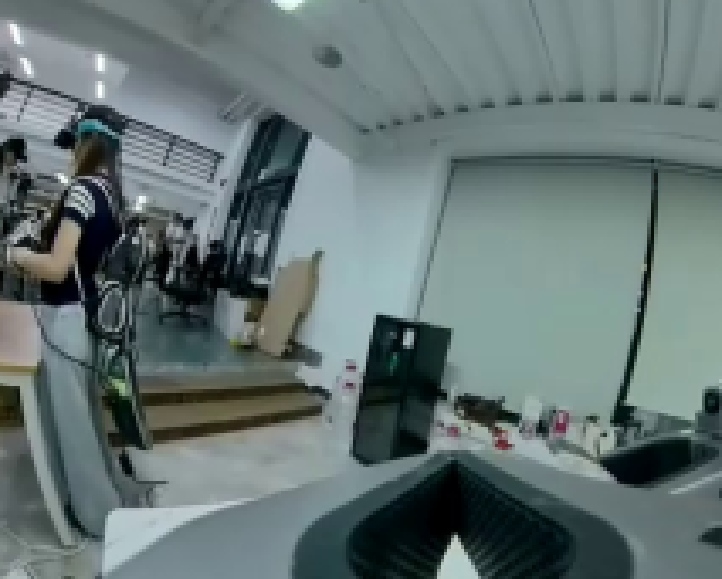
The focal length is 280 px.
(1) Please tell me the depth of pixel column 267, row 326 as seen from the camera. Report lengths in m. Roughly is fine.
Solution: 3.5
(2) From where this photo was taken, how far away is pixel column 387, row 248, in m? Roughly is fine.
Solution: 2.7
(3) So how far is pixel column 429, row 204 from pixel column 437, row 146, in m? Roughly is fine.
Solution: 0.6
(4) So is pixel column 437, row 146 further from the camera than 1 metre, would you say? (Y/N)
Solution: Y
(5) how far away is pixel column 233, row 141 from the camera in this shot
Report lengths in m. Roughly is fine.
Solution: 7.0
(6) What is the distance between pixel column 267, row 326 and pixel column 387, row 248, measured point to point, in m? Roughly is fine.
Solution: 1.8
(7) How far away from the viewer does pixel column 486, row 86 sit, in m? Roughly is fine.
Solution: 1.9
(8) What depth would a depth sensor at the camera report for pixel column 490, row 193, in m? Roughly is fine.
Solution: 2.3
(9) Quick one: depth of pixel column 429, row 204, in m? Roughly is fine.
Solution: 2.5
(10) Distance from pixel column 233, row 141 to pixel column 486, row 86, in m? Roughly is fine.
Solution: 7.0
